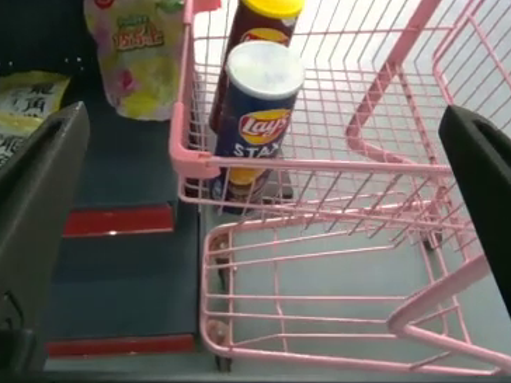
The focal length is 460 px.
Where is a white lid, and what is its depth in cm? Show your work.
Position in the image: (264, 69)
Opposite edges: (226, 70), (303, 70)
Apparent size = 303 - 226 = 77 px
Real size ≈ 6.8 cm
Depth = focal length · real size / apparent size = 460 · 6.8 / 77 = 40.6 cm
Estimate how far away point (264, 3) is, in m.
0.471
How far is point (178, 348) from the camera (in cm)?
96.6
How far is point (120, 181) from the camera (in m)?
0.697
